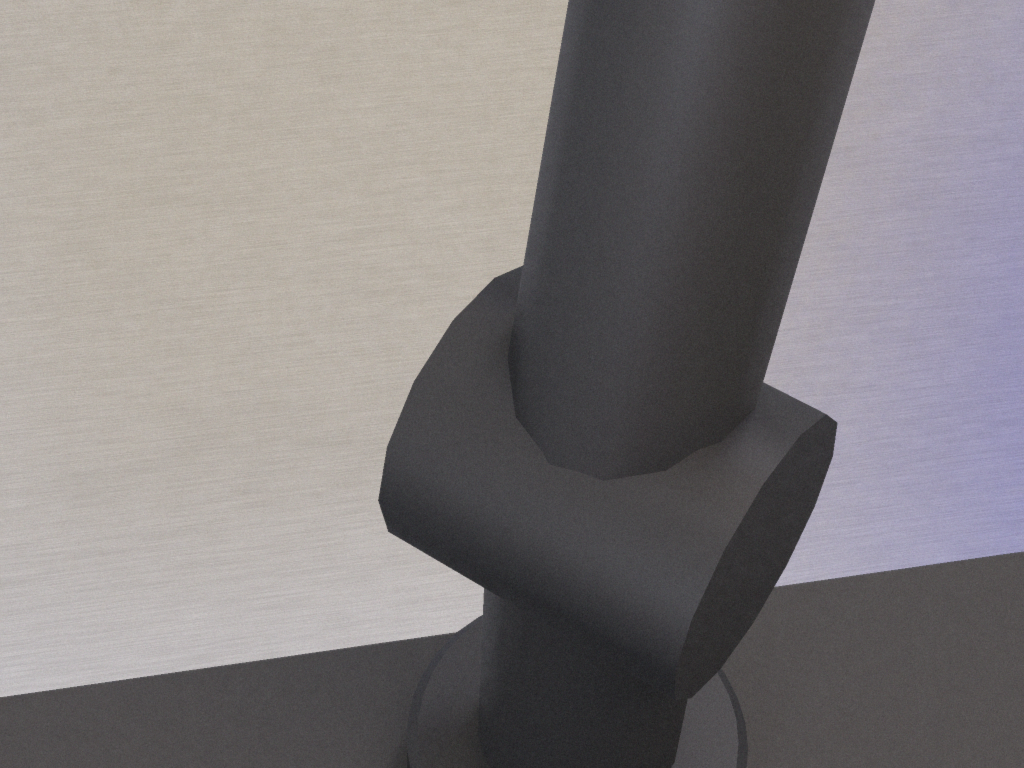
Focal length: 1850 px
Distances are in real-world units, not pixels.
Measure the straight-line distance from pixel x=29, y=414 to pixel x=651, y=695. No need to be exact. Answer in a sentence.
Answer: The segment joining pixel x=29, y=414 and pixel x=651, y=695 has a length of 1.2 m.
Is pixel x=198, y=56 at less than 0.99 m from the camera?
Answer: no
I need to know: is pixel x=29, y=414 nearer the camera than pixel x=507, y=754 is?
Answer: no
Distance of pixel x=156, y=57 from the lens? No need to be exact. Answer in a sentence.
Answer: The camera is separated from pixel x=156, y=57 by 2.1 m.
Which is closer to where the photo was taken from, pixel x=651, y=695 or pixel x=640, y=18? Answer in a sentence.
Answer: Between pixel x=651, y=695 and pixel x=640, y=18, the one closer to the camera is pixel x=640, y=18.
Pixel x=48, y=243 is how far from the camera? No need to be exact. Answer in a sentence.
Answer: Pixel x=48, y=243 lies at roughly 1.9 m from the camera.
